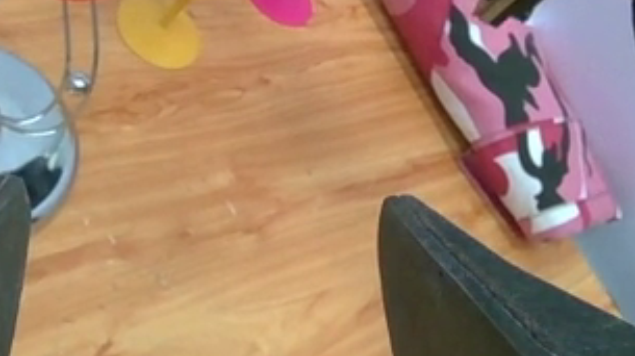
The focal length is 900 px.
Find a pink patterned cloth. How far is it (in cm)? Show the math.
Pixel: (527, 159)
Endpoints: (453, 121), (546, 75)
Span in pixels = √((546 - 453)² + (121 - 75)²) = 104 px
Real span ≈ 9.8 cm
Distance from the camera = focal length · real span / span in pixels = 900 · 9.8 / 104 = 84.8 cm
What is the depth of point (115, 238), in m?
0.597
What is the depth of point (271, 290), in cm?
63.7
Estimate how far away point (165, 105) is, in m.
0.685
